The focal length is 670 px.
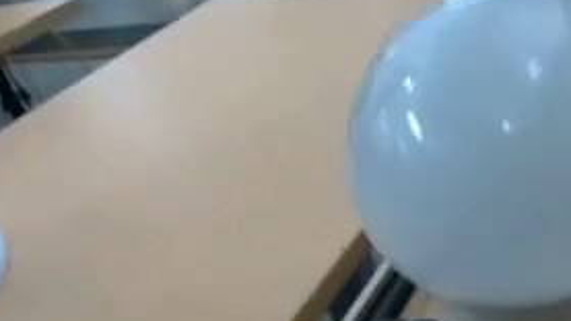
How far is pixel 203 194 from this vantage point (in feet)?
2.32

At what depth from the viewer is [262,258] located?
57.3 centimetres

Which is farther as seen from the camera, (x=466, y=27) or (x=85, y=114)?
(x=85, y=114)

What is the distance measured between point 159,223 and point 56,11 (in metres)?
1.00

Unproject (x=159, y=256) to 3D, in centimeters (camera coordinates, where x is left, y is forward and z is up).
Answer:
(11.5, 62.7, -9.0)

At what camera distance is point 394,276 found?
49.0cm

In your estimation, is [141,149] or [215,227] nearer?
[215,227]

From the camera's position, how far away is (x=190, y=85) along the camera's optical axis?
3.297 feet

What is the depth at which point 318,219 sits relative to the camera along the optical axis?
600mm

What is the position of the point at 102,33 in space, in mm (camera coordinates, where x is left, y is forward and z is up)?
(1018, 3958, 699)

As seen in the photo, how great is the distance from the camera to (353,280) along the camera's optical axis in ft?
1.76

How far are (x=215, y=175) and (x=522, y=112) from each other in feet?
2.09

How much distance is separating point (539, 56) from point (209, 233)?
54.2 centimetres

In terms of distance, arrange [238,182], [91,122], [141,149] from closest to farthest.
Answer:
[238,182], [141,149], [91,122]

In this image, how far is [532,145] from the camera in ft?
0.35

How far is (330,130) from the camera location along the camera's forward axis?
74.9cm

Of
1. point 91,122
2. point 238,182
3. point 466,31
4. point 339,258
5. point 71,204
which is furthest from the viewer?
point 91,122

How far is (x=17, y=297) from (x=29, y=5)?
115.1 cm

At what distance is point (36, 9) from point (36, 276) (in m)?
1.07

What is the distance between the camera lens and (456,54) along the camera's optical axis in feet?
0.38

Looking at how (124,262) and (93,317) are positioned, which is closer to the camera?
(93,317)

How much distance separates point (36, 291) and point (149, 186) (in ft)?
0.57

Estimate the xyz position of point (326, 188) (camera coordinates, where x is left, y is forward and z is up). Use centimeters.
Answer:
(-4.1, 64.3, -2.7)
